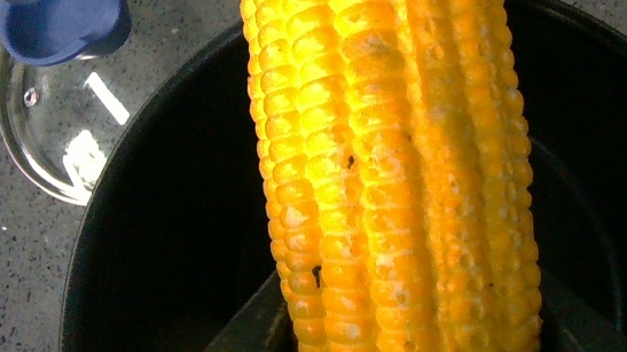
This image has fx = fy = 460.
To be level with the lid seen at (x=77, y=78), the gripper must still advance 0.137 m.
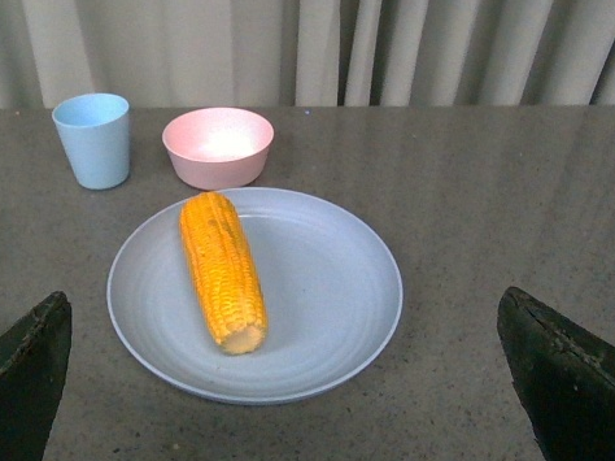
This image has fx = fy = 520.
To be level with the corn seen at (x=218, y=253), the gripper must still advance 0.231 m.
